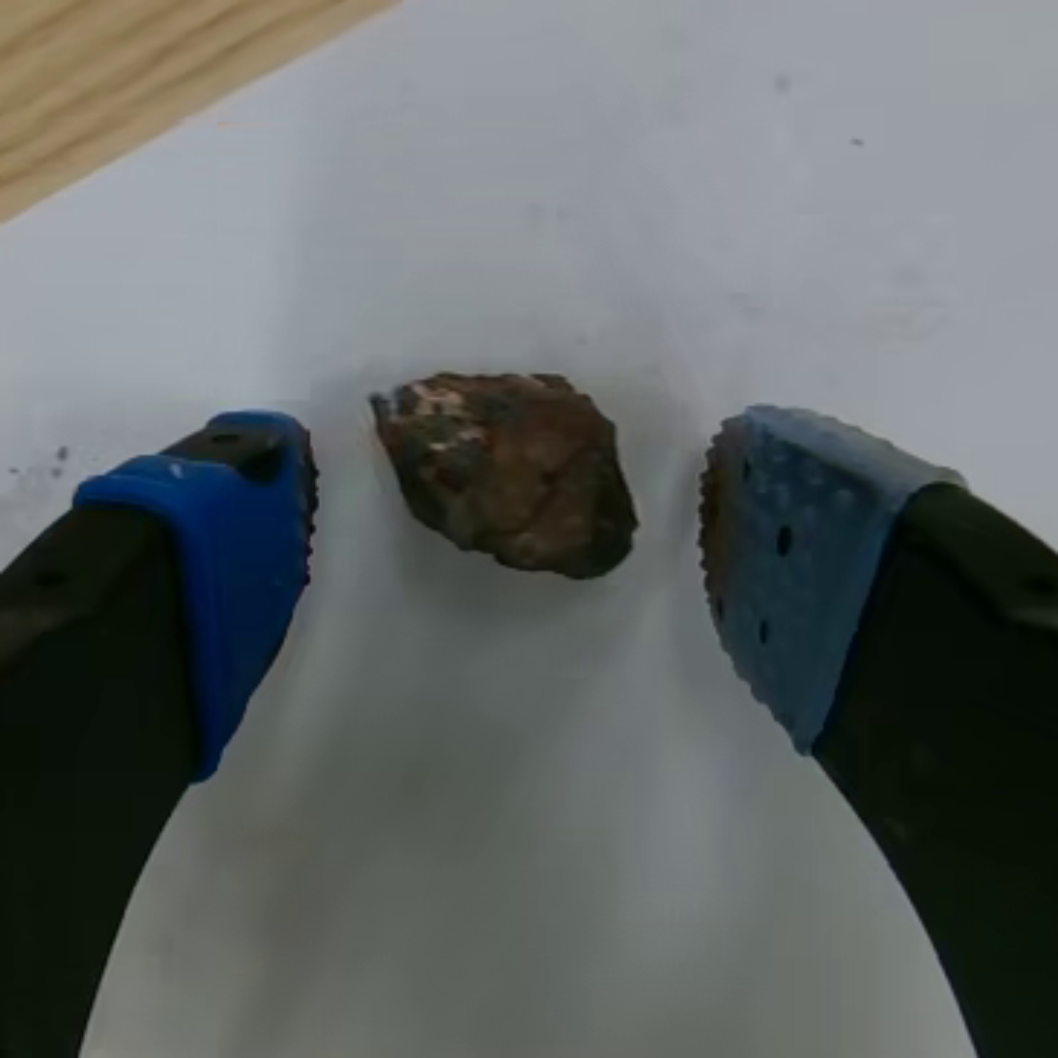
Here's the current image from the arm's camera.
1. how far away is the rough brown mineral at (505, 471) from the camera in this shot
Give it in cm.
around 10.3 centimetres
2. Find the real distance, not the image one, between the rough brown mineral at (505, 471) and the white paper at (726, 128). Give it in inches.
around 1.7 inches
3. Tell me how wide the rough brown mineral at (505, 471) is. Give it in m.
around 0.022 metres
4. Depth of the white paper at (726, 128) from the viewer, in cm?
around 11.4 centimetres
